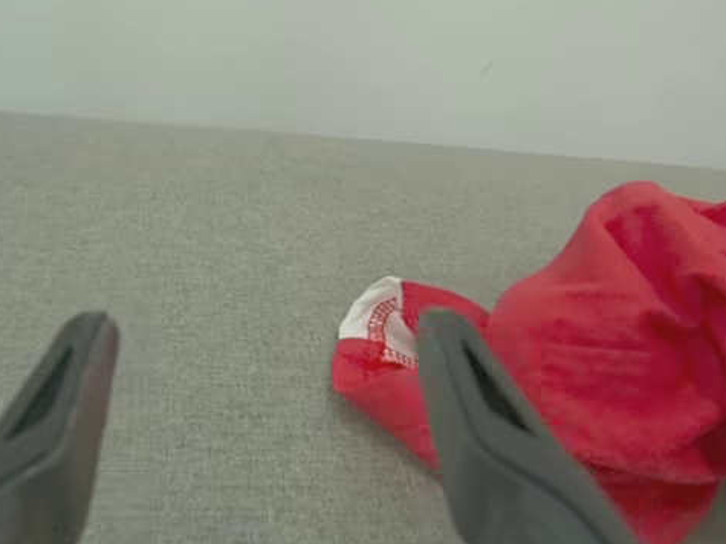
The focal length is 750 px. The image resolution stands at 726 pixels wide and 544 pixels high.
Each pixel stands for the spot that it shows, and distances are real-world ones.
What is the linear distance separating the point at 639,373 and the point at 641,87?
58.3 centimetres

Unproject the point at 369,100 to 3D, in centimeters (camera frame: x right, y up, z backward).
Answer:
(0.5, 15.6, -68.2)

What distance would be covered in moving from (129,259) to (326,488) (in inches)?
5.10

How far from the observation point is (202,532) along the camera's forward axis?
0.205 metres

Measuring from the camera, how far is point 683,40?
27.97 inches

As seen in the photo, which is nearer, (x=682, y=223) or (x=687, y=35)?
(x=682, y=223)

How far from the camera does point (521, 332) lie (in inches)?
8.66

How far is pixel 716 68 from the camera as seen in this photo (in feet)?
2.407

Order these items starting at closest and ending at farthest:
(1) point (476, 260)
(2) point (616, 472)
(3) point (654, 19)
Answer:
1. (2) point (616, 472)
2. (1) point (476, 260)
3. (3) point (654, 19)

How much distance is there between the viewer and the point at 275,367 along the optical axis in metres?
0.261

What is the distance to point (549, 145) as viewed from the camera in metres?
0.745

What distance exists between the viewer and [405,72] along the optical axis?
67.5 cm

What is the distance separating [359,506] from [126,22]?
0.506 m

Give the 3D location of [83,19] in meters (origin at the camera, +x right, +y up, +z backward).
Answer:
(-0.231, 0.211, -0.590)

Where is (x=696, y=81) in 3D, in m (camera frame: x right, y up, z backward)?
(0.304, 0.177, -0.737)

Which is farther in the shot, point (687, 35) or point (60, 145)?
point (687, 35)

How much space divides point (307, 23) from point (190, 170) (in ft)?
0.996

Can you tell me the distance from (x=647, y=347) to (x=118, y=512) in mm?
148

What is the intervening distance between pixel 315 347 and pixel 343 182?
5.41 inches

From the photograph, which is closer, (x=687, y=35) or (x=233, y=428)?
(x=233, y=428)

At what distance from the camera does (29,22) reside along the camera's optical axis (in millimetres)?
583

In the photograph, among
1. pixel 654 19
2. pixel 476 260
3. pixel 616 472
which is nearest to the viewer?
pixel 616 472

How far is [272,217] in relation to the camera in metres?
0.344
